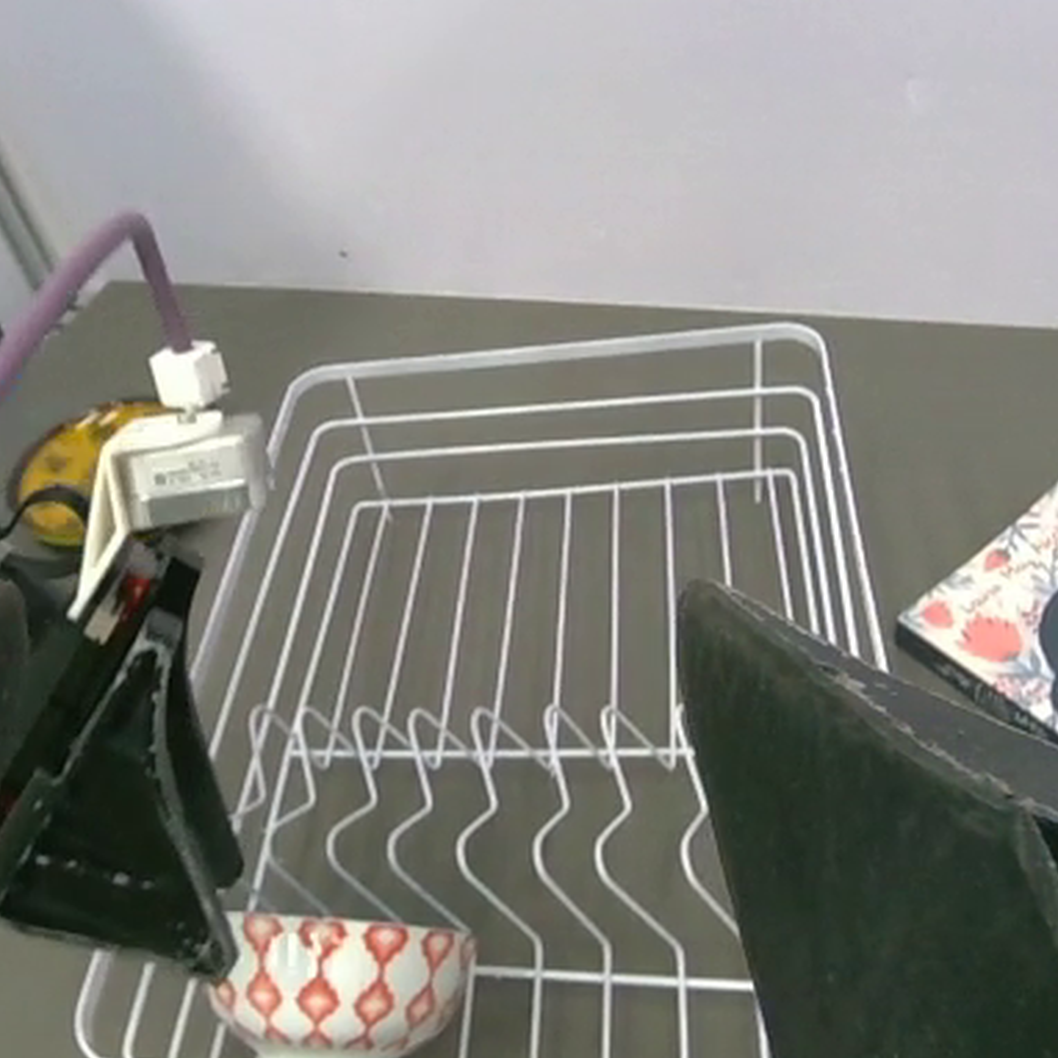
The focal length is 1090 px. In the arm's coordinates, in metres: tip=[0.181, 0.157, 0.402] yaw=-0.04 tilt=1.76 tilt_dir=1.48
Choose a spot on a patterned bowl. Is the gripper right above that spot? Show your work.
Patterned bowl: at (330, 998)
Going straight down, the gripper lands: below the image
Error right in the image ≈ -0.081 m
Error up in the image ≈ 0.076 m
Image right, in the arm's axes = (cos(yaw), sin(yaw)) = (cos(-0.04), sin(-0.04)) = (0.999, -0.040)
Image up, in the arm's axes = (-sin(yaw), cos(yaw)) = (0.040, 0.999)
Move = error right × image right + error up × image up = -0.081 × (0.999, -0.040) + 0.076 × (0.040, 0.999) = (-0.078, 0.079) m
New position = tip + move = (0.181, 0.157) + (-0.078, 0.079) = (0.103, 0.236) m
Length of the move = √((-0.078)² + 0.079²) = 0.111 m
Lined up (within 0.02 m)? 0.111 ≥ 0.02, so no
